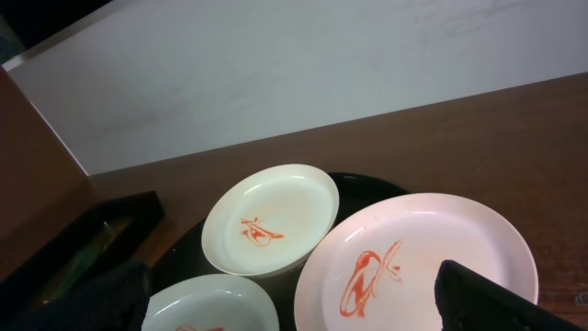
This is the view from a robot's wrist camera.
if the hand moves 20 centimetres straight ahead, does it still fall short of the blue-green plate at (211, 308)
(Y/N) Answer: N.
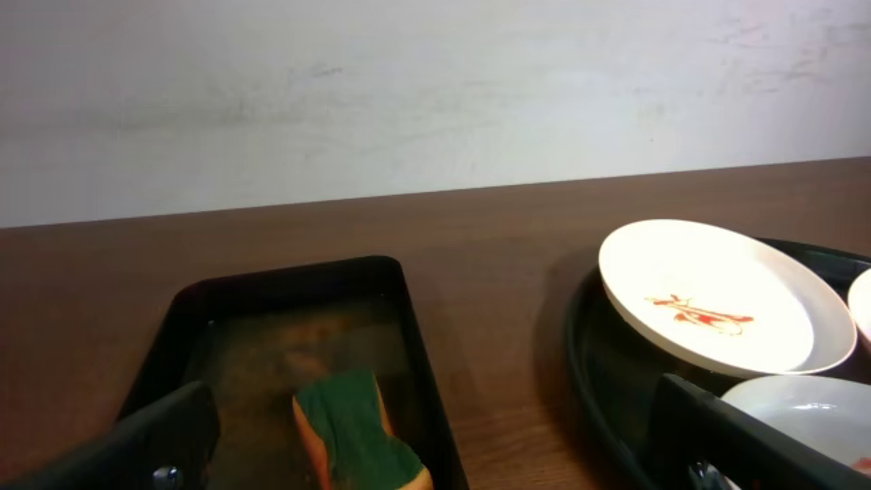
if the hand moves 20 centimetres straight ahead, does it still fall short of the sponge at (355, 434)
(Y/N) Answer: N.
